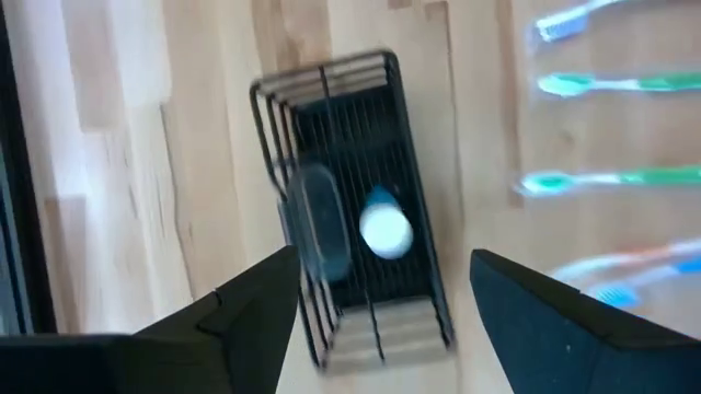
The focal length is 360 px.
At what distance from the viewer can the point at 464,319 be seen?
1.008ft

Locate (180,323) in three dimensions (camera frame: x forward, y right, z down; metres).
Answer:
(0.062, -0.030, 0.022)

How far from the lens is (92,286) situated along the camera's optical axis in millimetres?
348

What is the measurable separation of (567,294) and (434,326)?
0.256 m

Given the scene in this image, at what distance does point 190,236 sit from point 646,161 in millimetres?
403

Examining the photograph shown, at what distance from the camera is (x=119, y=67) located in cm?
34.1

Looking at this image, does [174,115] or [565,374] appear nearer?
[565,374]

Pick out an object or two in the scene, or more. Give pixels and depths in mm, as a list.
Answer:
- caddy (353, 203): 306 mm

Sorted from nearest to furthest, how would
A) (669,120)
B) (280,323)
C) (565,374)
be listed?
(565,374)
(280,323)
(669,120)

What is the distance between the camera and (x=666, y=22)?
11.08 inches

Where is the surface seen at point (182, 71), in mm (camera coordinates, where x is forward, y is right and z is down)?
(334, -162, -122)

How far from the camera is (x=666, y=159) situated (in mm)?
283

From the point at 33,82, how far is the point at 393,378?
1.472ft

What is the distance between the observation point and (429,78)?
12.08 inches

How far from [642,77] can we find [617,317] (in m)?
0.313

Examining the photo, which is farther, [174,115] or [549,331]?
[174,115]

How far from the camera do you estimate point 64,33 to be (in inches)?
13.44

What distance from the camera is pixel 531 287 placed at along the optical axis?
0.256 ft
